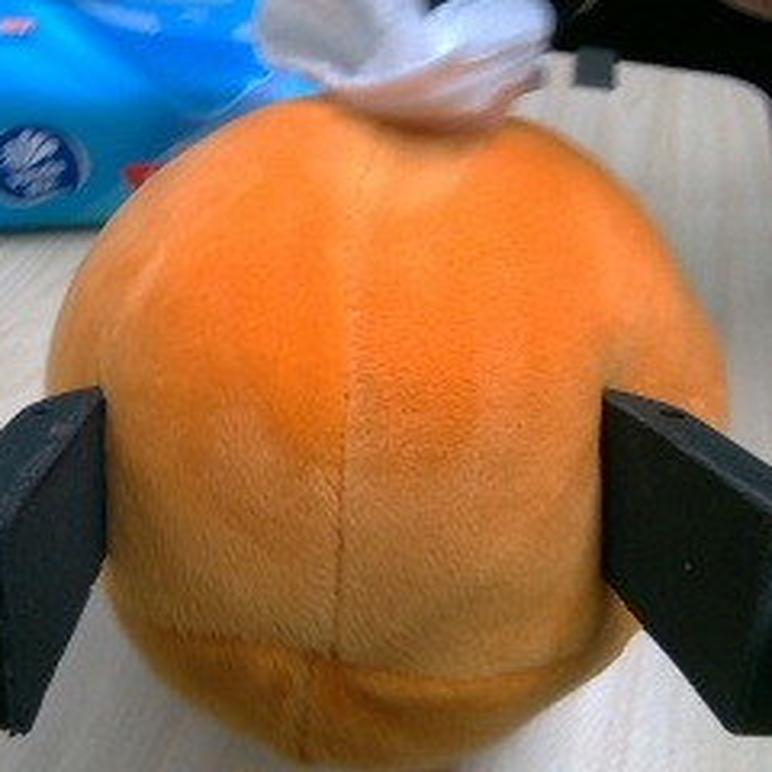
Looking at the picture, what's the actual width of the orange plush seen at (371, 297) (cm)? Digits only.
9.1
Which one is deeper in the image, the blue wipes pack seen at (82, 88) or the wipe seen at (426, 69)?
blue wipes pack
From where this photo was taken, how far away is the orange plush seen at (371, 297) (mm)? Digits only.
77
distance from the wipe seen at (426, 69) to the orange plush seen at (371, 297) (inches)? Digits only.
1.3
